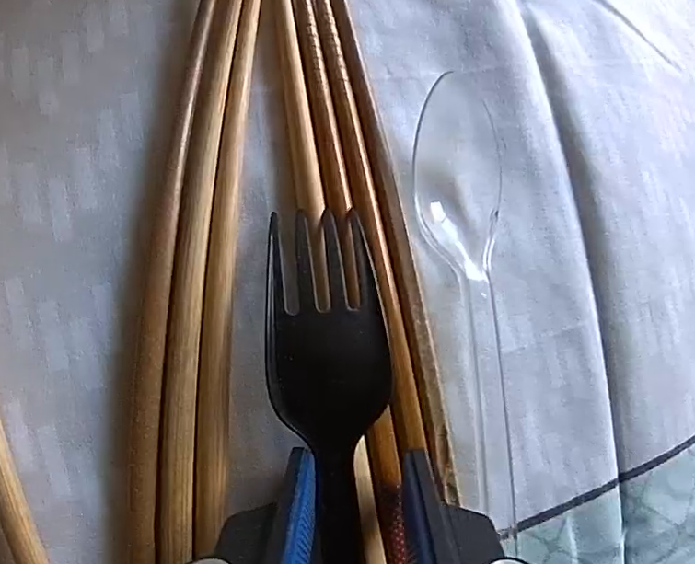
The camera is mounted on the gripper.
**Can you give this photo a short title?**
Utensils on a Pale Cloth

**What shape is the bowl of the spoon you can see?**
Oval

**Of the black plastic fork at pixel (327,352) and the cloth-covered table at pixel (636,185), is the latter farther from the camera?**
yes

**From the camera's point of view, is the surface at (689,441) more than 40 centimetres away?**
no

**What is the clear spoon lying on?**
The clear spoon is lying on a pale cloth.

**Distance between the cloth-covered table at pixel (636,185) and the black plastic fork at pixel (327,352) please
Say it as you would aloud.**
thirteen centimetres

